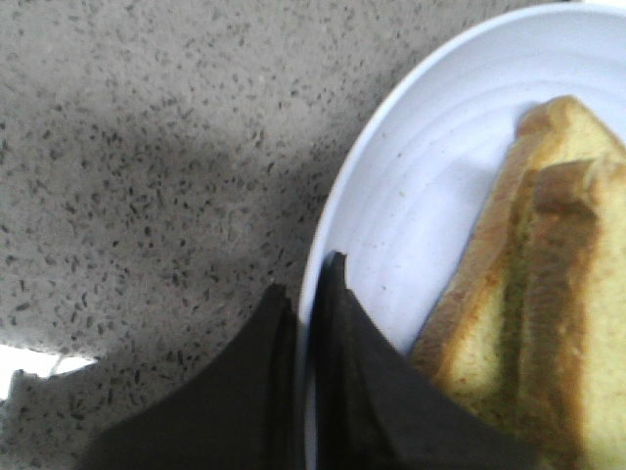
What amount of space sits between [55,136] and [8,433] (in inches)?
3.25

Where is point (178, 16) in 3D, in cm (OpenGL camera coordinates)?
(-4.4, 6.5, -15.8)

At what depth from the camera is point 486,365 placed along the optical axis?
14.3cm

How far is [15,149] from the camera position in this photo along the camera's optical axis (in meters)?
0.140

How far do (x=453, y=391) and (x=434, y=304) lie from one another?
32 mm

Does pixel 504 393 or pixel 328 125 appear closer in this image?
pixel 504 393

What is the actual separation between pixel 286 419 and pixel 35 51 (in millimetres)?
129

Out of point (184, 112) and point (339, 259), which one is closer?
point (339, 259)

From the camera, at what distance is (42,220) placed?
138 mm

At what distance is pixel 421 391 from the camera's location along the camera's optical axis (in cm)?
7.6

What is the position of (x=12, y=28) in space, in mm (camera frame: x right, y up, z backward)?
(-90, 55, -145)

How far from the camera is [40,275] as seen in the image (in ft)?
0.445

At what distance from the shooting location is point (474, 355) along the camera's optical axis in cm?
14.4

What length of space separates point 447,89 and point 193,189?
9.1 centimetres

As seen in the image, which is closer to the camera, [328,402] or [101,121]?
[328,402]

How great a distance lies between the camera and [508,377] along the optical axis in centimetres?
14.3

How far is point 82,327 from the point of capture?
0.136 meters

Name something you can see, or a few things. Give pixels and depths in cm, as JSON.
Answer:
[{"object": "plate", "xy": [430, 196], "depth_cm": 17.5}]
